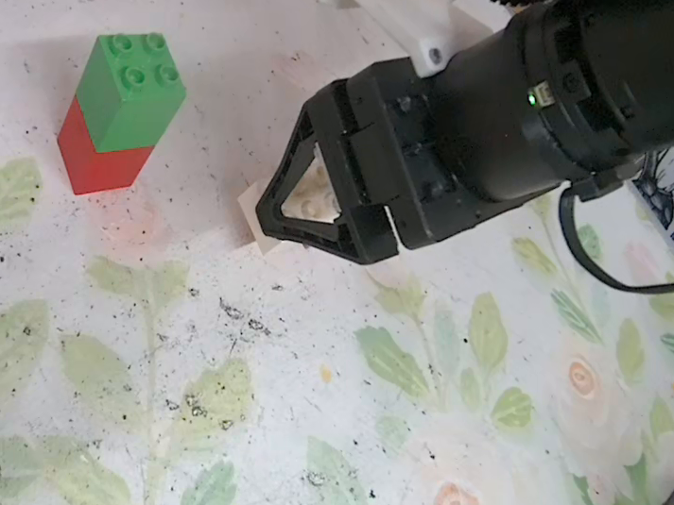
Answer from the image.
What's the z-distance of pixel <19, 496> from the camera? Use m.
0.235 metres, roughly.
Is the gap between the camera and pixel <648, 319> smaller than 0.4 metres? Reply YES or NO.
NO
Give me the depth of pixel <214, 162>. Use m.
Roughly 0.359 metres from the viewpoint.
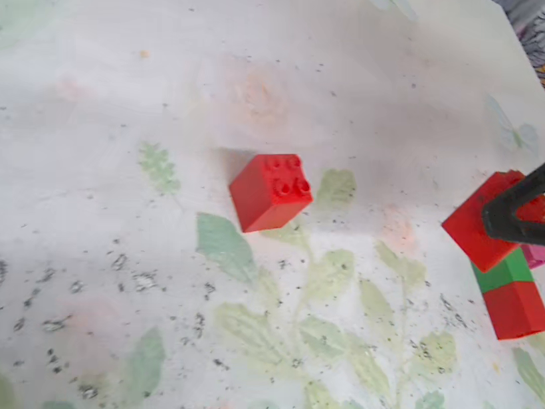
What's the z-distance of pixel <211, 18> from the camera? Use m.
0.361 metres, roughly.
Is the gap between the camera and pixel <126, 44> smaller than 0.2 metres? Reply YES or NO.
NO
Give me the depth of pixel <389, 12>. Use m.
Roughly 0.537 metres from the viewpoint.
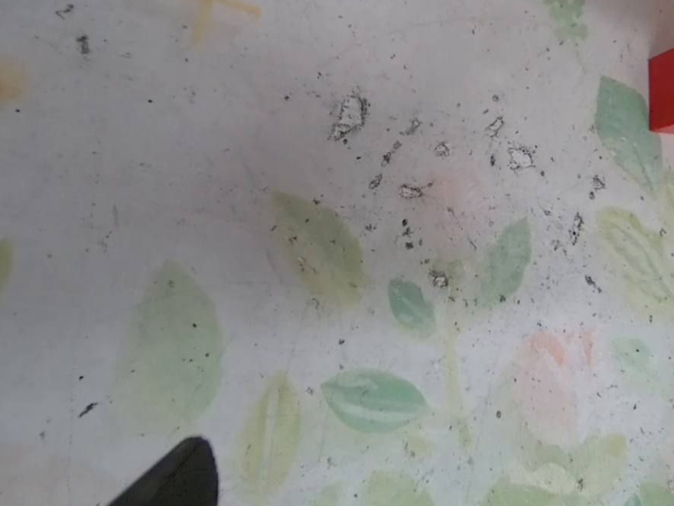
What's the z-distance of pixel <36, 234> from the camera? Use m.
0.182 metres, roughly.
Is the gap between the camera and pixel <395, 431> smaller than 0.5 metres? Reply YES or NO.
YES
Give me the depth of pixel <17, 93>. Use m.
Roughly 0.181 metres from the viewpoint.
